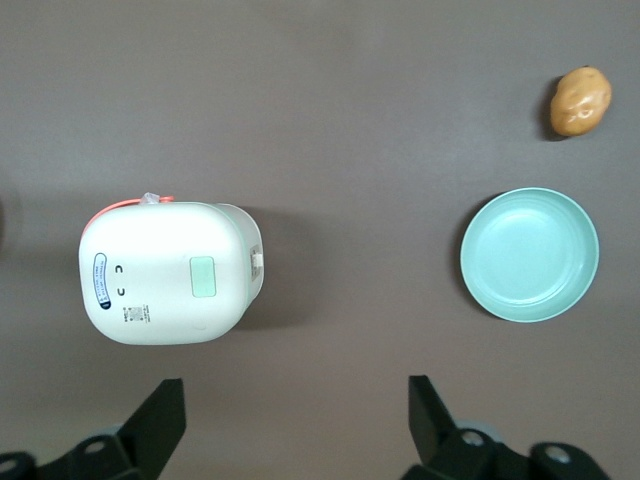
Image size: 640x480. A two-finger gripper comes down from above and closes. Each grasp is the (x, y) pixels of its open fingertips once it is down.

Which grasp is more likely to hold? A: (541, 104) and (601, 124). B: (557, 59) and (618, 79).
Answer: A

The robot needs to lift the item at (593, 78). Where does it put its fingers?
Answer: [[545, 94], [603, 121]]

